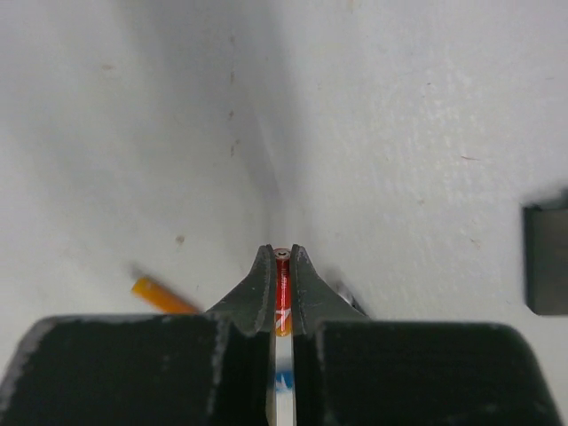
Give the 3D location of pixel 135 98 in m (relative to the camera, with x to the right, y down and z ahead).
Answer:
(-0.068, -0.052, 0.155)

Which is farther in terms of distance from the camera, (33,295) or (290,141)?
(33,295)

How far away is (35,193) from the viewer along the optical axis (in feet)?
0.595

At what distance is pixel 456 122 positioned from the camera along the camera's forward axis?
0.140m

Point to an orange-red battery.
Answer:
(282, 282)

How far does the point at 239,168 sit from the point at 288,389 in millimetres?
138

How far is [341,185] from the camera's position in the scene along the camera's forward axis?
0.157m

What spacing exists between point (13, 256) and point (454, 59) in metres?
0.249

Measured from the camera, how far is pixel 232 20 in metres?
0.137

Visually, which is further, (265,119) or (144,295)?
(144,295)

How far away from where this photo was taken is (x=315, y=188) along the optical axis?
0.159 m

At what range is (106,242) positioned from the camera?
0.614 ft

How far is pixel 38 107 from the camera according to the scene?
0.534ft

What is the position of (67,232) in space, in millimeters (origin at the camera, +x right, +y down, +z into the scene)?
(-120, 10, 188)

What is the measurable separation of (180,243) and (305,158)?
0.080 metres

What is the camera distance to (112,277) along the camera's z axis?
19.6cm

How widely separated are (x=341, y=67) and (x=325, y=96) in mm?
13

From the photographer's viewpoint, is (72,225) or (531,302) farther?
(72,225)
